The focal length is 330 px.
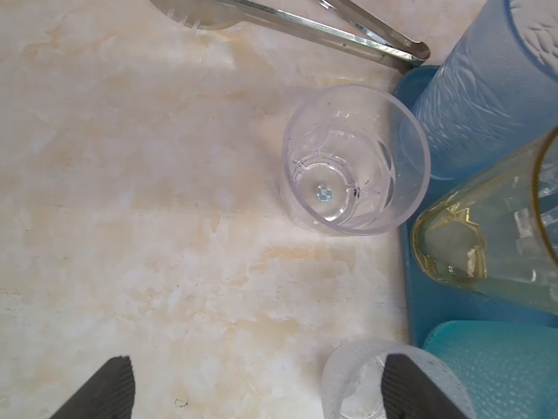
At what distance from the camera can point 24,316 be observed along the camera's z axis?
9.03 inches

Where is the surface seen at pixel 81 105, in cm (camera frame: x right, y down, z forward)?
(-16.4, -8.1, 26.0)

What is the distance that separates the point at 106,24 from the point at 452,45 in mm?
313

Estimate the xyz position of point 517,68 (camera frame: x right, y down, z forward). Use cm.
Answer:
(11.4, -6.4, 16.7)

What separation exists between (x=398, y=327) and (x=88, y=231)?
24.3 centimetres

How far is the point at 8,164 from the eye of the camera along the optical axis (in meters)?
0.245

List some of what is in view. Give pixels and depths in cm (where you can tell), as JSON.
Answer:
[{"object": "frosted short glass", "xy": [351, 399]}, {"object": "table", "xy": [31, 214], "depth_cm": 24.1}, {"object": "clear glass", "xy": [355, 160]}, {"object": "tray", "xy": [424, 305], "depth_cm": 26.2}]

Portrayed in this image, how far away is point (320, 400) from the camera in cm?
24.5

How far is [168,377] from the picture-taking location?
9.25 inches

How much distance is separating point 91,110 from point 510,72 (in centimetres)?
28.5

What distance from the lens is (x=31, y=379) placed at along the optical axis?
22.4 centimetres

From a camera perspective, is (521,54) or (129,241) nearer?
(521,54)

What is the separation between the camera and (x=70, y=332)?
0.759 ft

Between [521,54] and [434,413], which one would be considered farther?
[521,54]

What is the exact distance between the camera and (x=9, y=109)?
0.252m

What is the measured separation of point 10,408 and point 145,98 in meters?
0.230

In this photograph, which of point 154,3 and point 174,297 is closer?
point 174,297

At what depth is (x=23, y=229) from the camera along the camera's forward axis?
23.9 cm
